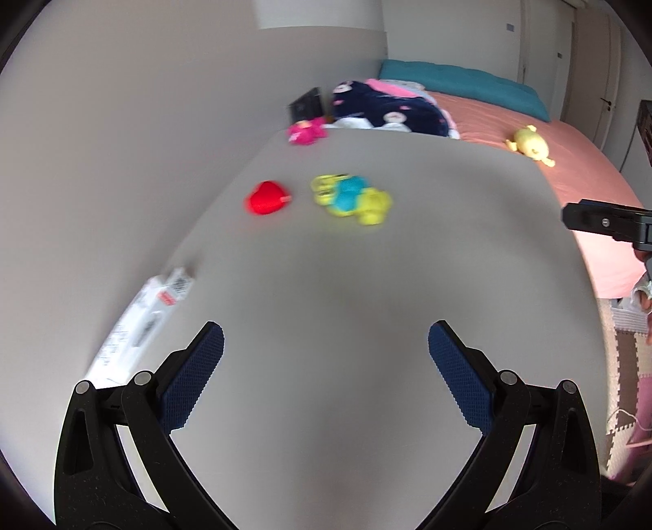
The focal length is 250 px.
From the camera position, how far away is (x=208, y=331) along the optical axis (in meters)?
0.094

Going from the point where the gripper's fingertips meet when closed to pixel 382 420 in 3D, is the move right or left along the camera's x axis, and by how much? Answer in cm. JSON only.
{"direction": "right", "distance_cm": 3.6}

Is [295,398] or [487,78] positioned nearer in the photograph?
[295,398]

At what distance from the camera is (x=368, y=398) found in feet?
0.501

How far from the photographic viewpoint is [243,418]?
0.150m

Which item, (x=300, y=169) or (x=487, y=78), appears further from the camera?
(x=487, y=78)

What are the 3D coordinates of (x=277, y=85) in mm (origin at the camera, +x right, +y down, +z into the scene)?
(-97, -337, 392)

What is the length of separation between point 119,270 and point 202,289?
3.87 inches

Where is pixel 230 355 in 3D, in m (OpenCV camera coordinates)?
(-0.079, 0.076, 0.183)

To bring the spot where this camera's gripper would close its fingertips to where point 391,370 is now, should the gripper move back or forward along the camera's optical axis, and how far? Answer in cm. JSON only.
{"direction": "forward", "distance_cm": 3.3}

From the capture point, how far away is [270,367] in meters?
0.175

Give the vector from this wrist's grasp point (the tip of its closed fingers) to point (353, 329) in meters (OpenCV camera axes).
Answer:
(0.019, 0.018, 0.057)

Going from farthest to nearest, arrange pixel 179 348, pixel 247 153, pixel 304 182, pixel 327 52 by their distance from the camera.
1. pixel 327 52
2. pixel 247 153
3. pixel 304 182
4. pixel 179 348

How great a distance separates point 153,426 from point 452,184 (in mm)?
345

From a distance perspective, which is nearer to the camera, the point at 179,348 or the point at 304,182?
the point at 179,348

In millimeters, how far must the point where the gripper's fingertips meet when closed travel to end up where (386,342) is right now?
69

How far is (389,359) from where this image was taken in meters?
0.169

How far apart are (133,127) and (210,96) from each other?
126 mm

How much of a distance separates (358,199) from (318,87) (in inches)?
20.11

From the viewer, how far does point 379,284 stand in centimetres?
21.0

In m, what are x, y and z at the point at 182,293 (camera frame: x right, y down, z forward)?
(-0.146, 0.033, 0.221)

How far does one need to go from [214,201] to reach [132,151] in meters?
0.147

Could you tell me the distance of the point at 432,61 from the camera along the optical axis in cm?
190.9

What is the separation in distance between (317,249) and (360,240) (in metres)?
0.043

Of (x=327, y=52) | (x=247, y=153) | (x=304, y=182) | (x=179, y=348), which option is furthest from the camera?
(x=327, y=52)

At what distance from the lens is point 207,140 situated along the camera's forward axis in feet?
0.914

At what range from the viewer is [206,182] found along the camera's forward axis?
0.298m
